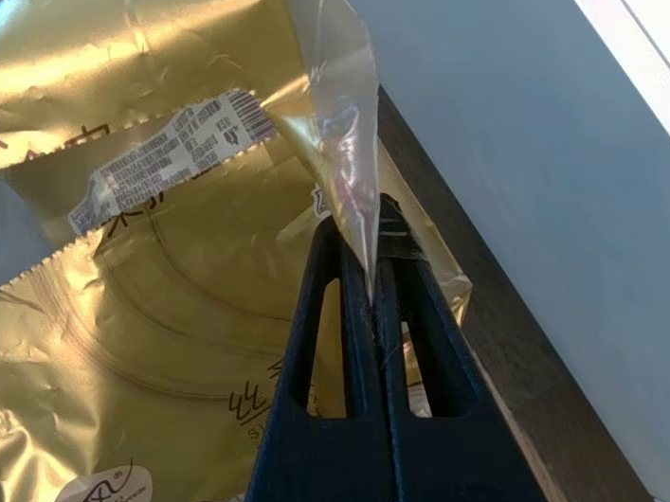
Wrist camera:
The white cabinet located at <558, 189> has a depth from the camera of 0.398 m.
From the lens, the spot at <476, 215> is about 0.570 m away.
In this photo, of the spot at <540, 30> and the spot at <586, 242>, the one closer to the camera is the spot at <540, 30>.
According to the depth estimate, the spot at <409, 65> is 0.507 m from the camera.
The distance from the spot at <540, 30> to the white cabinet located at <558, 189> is 0.114 m.
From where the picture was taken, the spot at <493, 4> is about 0.345 m away.
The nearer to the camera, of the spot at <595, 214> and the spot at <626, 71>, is the spot at <626, 71>.
